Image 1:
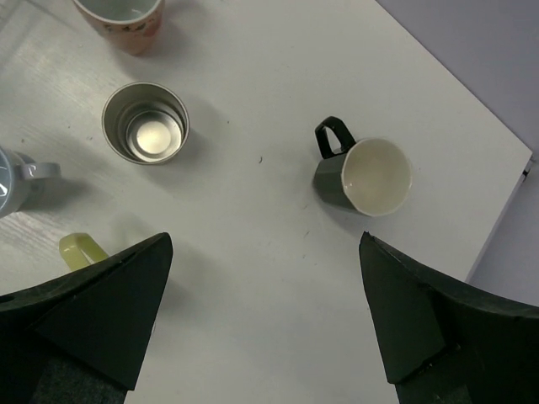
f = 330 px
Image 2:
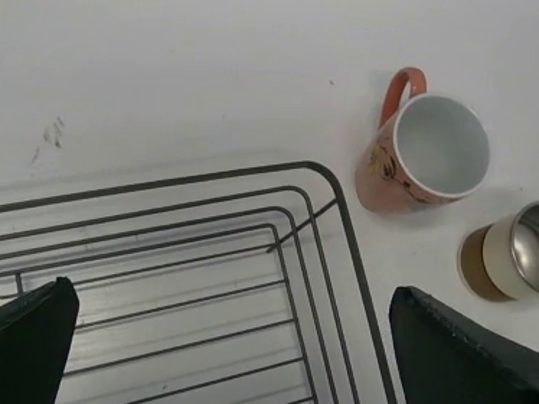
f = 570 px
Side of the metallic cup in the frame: right.
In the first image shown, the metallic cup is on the left.
